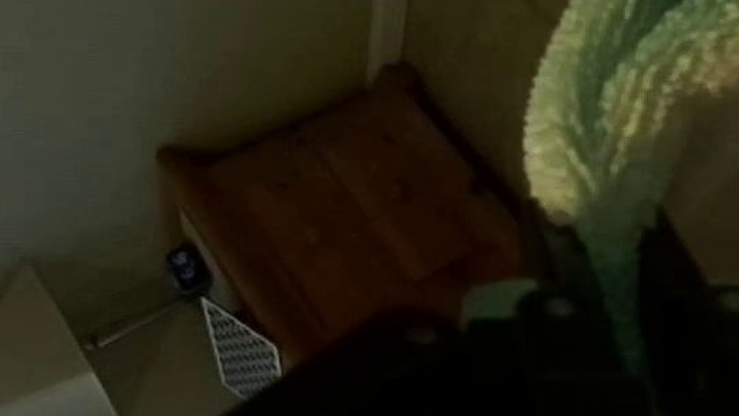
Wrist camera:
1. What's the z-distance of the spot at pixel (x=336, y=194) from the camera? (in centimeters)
236.9 centimeters.
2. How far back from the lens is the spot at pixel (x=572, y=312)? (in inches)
5.0 inches.
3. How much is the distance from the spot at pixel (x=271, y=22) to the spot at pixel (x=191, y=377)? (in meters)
0.940 meters.
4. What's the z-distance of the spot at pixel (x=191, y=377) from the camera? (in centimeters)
257.8 centimeters.
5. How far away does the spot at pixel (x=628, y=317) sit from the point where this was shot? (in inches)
6.1 inches.
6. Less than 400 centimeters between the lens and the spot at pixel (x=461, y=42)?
Yes.
